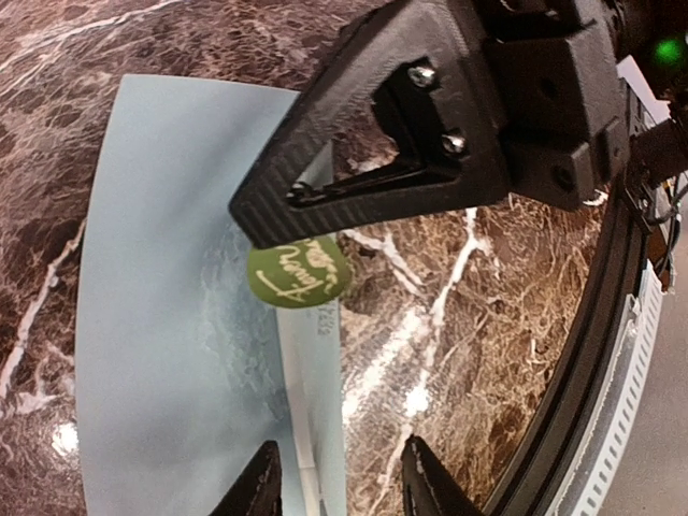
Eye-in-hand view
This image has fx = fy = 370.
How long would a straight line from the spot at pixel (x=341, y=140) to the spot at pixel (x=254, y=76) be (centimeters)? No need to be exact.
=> Just about 6 cm.
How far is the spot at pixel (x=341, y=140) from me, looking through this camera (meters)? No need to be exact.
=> Maybe 0.18 m.
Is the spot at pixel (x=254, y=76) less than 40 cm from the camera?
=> yes
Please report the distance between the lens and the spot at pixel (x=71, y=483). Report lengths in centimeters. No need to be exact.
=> Roughly 10 cm.
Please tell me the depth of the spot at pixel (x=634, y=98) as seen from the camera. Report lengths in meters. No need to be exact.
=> I'd say 0.40 m.
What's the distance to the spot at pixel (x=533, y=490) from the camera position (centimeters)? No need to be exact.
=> Around 17 cm.
